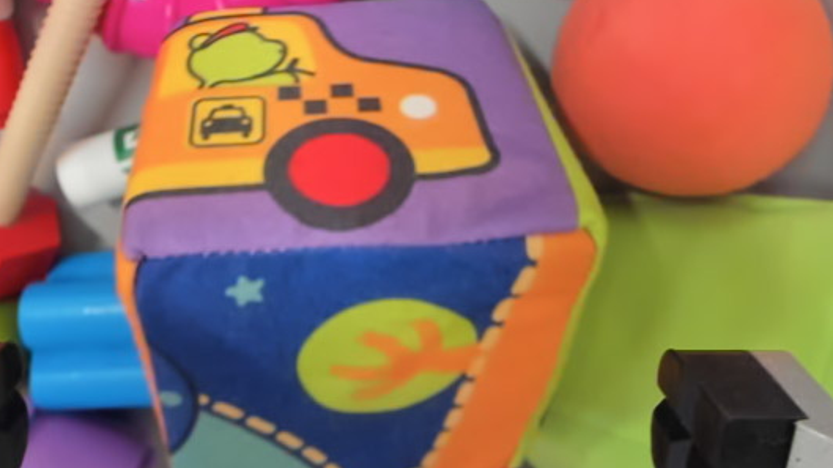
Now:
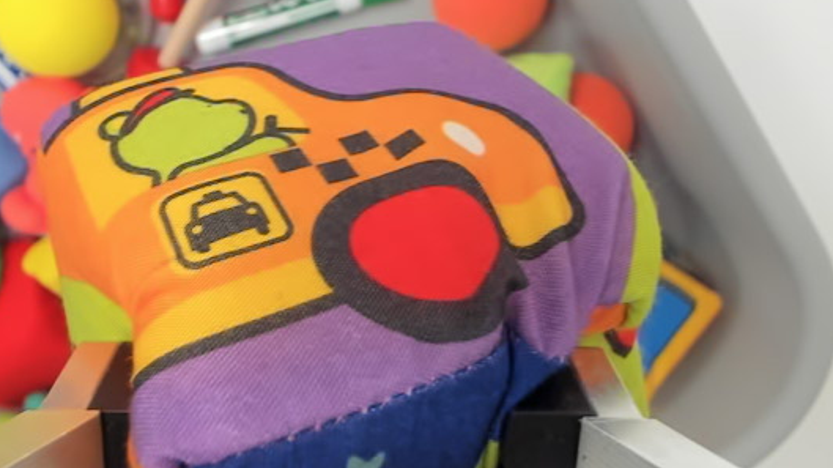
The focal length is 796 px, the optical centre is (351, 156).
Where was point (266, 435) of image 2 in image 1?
moved
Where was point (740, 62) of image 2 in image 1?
out of view
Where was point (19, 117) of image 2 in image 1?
out of view
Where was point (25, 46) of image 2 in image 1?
out of view
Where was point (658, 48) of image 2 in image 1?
out of view
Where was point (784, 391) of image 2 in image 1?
out of view
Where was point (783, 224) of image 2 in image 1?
out of view
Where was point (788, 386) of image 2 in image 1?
out of view
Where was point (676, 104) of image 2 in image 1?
out of view
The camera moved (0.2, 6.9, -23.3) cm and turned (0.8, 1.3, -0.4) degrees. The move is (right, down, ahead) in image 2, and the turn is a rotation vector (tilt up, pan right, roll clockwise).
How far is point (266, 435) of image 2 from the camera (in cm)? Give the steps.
Match in image 1: it moved, so can't triangulate
Estimated depth: about 7.1 cm
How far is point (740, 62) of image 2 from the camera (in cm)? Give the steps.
Match in image 1: out of view, so can't triangulate
Estimated depth: about 43.5 cm
